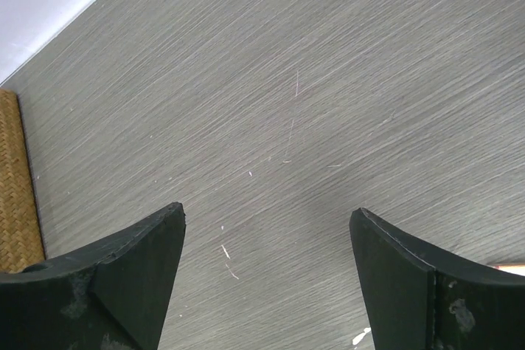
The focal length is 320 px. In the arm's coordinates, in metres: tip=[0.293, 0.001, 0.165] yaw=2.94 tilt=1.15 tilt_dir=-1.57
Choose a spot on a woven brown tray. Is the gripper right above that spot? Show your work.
Woven brown tray: pixel (3, 249)
Where the gripper would land: (341, 231)
Gap right in the picture ≈ -0.403 m
Gap up in the picture ≈ -0.015 m
Picture right, in the arm's axes = (cos(yaw), sin(yaw)) = (cos(2.94), sin(2.94)) = (-0.980, 0.200)
Picture up, in the arm's axes = (-sin(yaw), cos(yaw)) = (-0.200, -0.980)
Move = gap right × picture right + gap up × picture up = -0.403 × (-0.980, 0.200) + (-0.015) × (-0.200, -0.980) = (0.398, -0.066) m
Target = tip + move = (0.293, 0.001) + (0.398, -0.066) = (0.691, -0.065) m
Length of the move = √(0.398² + (-0.066)²) = 0.403 m
Lined up (within 0.02 m)? 0.403 ≥ 0.02, so no
